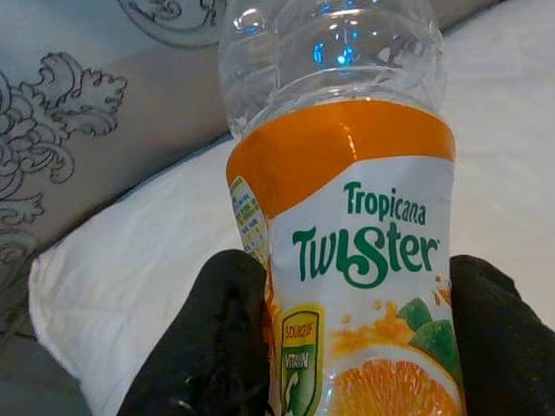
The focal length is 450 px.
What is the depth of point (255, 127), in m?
0.091
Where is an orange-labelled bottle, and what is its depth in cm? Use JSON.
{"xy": [363, 303], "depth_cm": 7.0}
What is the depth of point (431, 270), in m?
0.077
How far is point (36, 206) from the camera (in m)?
0.351
